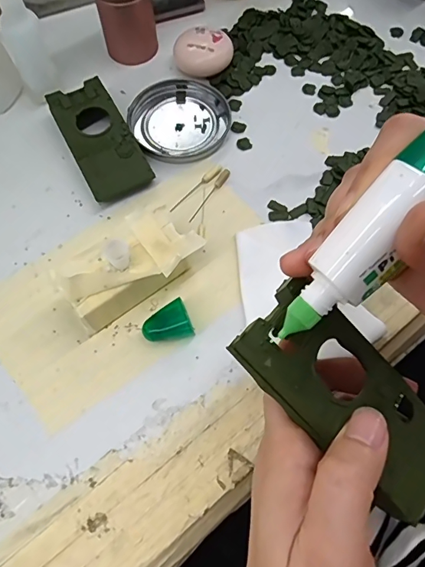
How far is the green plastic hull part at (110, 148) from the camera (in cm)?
33.3
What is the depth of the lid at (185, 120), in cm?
35.1
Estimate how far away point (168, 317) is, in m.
0.263
